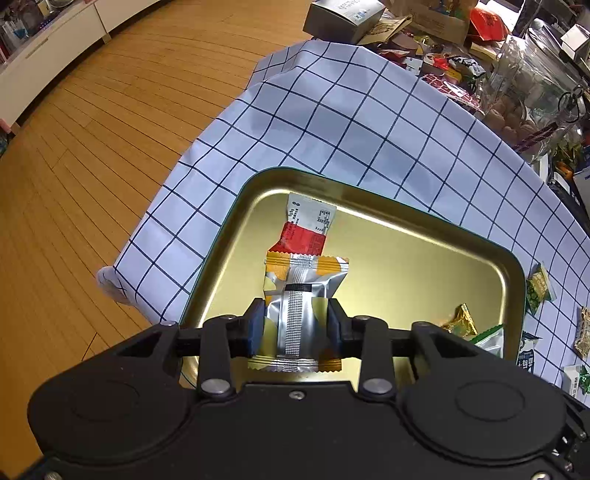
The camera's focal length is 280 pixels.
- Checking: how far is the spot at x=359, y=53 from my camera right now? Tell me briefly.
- Somewhere near 26.3 cm.
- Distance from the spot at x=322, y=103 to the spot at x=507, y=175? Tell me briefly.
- ~23.8 cm
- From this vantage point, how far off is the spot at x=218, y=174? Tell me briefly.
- Depth: 28.1 cm.
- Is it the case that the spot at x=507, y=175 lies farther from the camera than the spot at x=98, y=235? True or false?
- False
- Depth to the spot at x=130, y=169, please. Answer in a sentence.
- That's 63.5 cm.
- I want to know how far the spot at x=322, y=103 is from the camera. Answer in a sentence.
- The camera is 27.2 cm from the spot at x=322, y=103.
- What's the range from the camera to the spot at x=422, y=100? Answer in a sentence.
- I'd estimate 26.1 cm.
